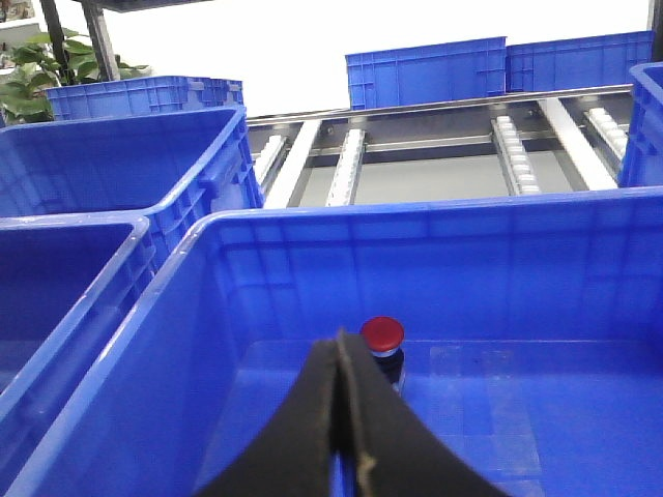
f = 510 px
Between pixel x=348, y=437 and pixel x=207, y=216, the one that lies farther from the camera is pixel x=207, y=216.
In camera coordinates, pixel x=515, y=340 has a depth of 506 millimeters.
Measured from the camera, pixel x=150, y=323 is 375 millimeters away.
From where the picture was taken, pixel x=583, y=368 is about 472 millimeters away.
